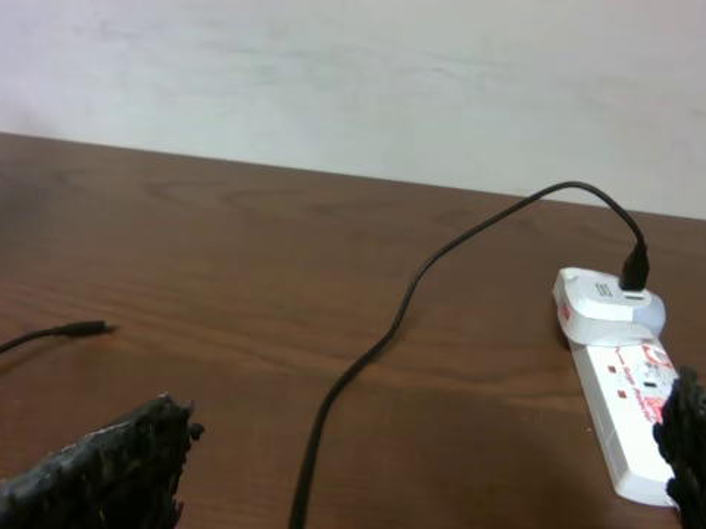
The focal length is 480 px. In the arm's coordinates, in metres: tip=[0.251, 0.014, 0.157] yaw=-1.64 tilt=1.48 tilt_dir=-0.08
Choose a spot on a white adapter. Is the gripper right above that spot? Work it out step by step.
White adapter: at (609, 300)
Spot straight below the gripper: below the image
Error right in the image ≈ 0.146 m
Error up in the image ≈ 0.208 m
Image right, in the arm's axes = (cos(yaw), sin(yaw)) = (cos(-1.64), sin(-1.64)) = (-0.069, -0.998)
Image up, in the arm's axes = (-sin(yaw), cos(yaw)) = (0.998, -0.069)
Move = error right * image right + error up * image up = 0.146 * (-0.069, -0.998) + 0.208 * (0.998, -0.069) = (0.198, -0.160) m
New position = tip + move = (0.251, 0.014) + (0.198, -0.160) = (0.449, -0.146) m
Distance to move = sqrt(0.198^2 + (-0.160)^2) = 0.255 m
Lined up (within 0.02 m)? 0.255 >= 0.02, so no
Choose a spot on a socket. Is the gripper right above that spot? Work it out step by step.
Socket: at (624, 385)
Spot straight below the gripper: below the image
Error right in the image ≈ 0.147 m
Error up in the image ≈ 0.160 m
Image right, in the arm's axes = (cos(yaw), sin(yaw)) = (cos(-1.64), sin(-1.64)) = (-0.069, -0.998)
Image up, in the arm's axes = (-sin(yaw), cos(yaw)) = (0.998, -0.069)
Move = error right * image right + error up * image up = 0.147 * (-0.069, -0.998) + 0.160 * (0.998, -0.069) = (0.150, -0.158) m
New position = tip + move = (0.251, 0.014) + (0.150, -0.158) = (0.401, -0.144) m
Distance to move = sqrt(0.150^2 + (-0.158)^2) = 0.218 m
Lined up (within 0.02 m)? 0.218 >= 0.02, so no
